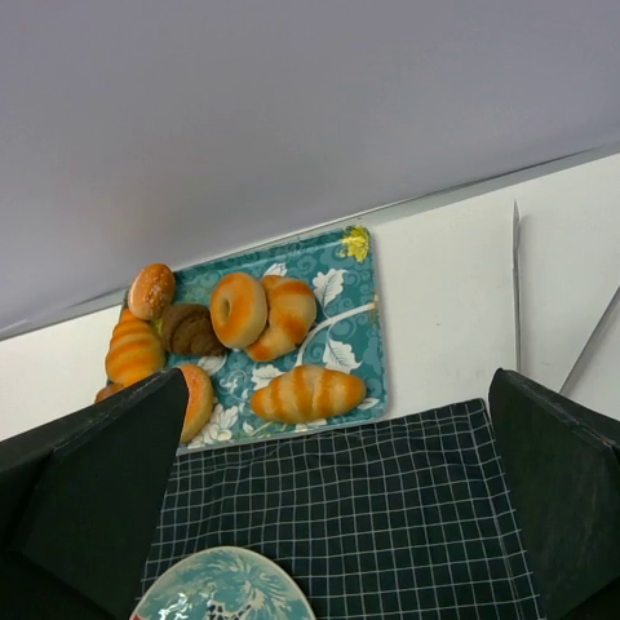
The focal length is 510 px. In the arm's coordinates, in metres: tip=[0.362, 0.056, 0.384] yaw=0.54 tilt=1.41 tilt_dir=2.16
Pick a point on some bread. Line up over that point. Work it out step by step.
Bread: at (310, 393)
Going straight down, the gripper lands at: (472, 538)
Offset right in the picture ≈ -0.146 m
Offset up in the picture ≈ 0.143 m
Picture right, in the arm's axes = (cos(yaw), sin(yaw)) = (cos(0.54), sin(0.54)) = (0.858, 0.514)
Picture up, in the arm's axes = (-sin(yaw), cos(yaw)) = (-0.514, 0.858)
Move = offset right * picture right + offset up * picture up = -0.146 * (0.858, 0.514) + 0.143 * (-0.514, 0.858) = (-0.199, 0.048) m
Goal = tip + move = (0.362, 0.056) + (-0.199, 0.048) = (0.163, 0.104) m
Length of the move = sqrt((-0.199)^2 + 0.048^2) = 0.205 m
Lined up before the move (within 0.02 m)? 0.205 >= 0.02, so no
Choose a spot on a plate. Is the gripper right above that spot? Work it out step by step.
Plate: at (222, 581)
Going straight down, the gripper lands at: (472, 538)
Offset right in the picture ≈ -0.243 m
Offset up in the picture ≈ -0.033 m
Picture right, in the arm's axes = (cos(yaw), sin(yaw)) = (cos(0.54), sin(0.54)) = (0.858, 0.514)
Picture up, in the arm's axes = (-sin(yaw), cos(yaw)) = (-0.514, 0.858)
Move = offset right * picture right + offset up * picture up = -0.243 * (0.858, 0.514) + (-0.033) * (-0.514, 0.858) = (-0.192, -0.153) m
Goal = tip + move = (0.362, 0.056) + (-0.192, -0.153) = (0.170, -0.097) m
Length of the move = sqrt((-0.192)^2 + (-0.153)^2) = 0.246 m
Lined up (within 0.02 m)? 0.246 >= 0.02, so no
